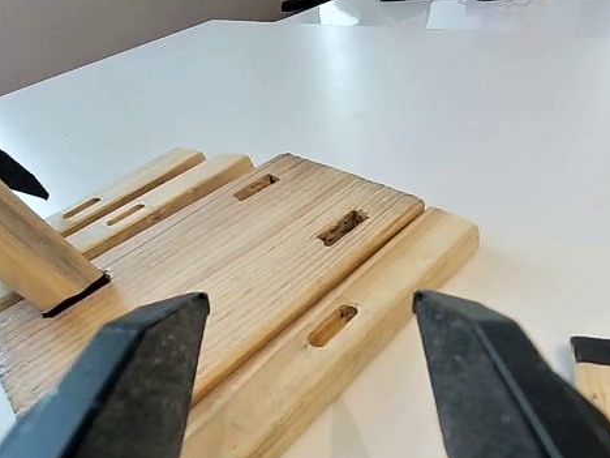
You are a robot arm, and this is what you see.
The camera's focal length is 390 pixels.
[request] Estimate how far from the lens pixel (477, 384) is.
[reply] 6.4 centimeters
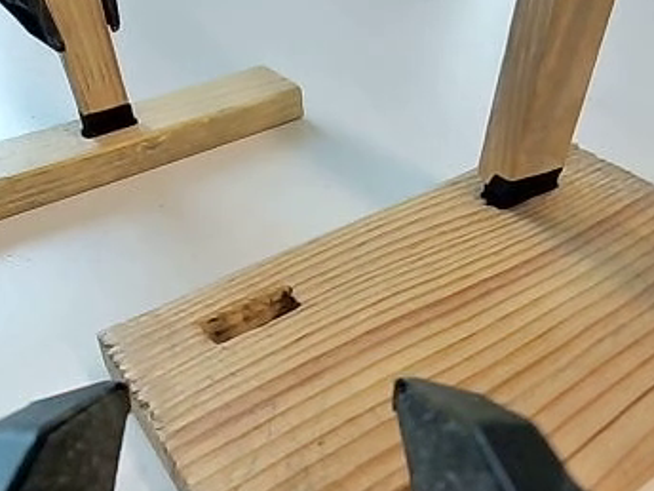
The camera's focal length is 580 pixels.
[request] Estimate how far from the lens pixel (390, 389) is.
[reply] 16.4 centimeters
